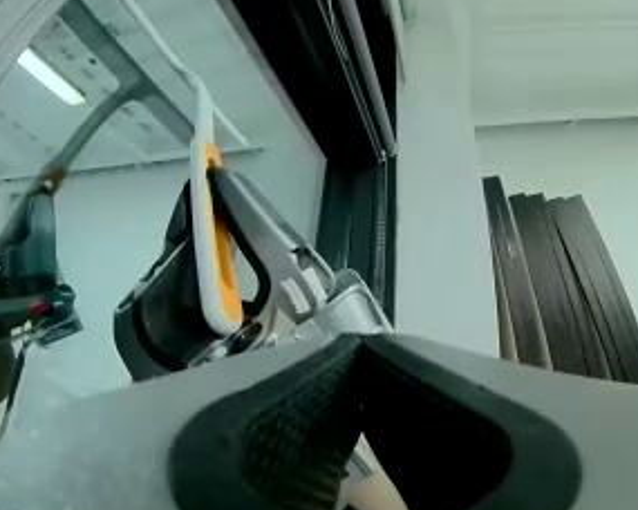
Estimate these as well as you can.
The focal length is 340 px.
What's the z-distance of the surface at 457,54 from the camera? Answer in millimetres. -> 975 millimetres
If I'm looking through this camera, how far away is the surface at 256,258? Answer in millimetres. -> 199 millimetres
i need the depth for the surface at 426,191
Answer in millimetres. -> 863 millimetres
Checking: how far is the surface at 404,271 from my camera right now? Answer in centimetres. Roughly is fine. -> 82 centimetres
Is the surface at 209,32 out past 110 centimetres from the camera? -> Yes
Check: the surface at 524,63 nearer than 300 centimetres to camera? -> Yes
